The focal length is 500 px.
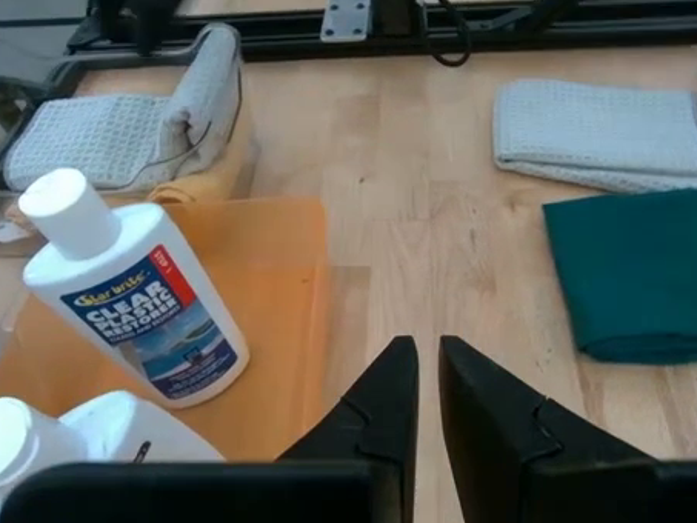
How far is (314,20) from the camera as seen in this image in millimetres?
566

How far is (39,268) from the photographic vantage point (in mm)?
218

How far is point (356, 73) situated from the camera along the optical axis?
527 mm

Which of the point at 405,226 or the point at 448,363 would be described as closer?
the point at 448,363

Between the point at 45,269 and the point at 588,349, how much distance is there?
0.299 meters

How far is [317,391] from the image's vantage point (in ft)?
1.075

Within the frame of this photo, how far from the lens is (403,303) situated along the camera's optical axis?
359 mm

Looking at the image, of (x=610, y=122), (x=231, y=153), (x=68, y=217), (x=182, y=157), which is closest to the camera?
(x=68, y=217)

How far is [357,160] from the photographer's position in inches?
17.65

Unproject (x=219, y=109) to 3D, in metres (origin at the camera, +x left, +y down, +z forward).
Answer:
(0.092, -0.109, 0.362)

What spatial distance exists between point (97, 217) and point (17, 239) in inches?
10.93

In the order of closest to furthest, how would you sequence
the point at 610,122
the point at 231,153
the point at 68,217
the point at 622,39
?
the point at 68,217 → the point at 231,153 → the point at 610,122 → the point at 622,39

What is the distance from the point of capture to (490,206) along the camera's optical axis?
401 millimetres

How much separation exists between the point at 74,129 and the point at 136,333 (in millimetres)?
256

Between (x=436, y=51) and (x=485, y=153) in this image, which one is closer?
(x=485, y=153)

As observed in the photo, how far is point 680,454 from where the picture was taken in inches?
10.90

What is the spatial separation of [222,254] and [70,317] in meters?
0.155

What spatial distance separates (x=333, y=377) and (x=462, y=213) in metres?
0.169

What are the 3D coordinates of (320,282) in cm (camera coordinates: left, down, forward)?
(2.0, 1.5, 36.7)

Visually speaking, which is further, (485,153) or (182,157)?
(485,153)

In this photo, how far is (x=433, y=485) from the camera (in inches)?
11.27

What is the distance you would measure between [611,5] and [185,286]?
534mm

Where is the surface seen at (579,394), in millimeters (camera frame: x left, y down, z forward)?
(-146, 84, 305)
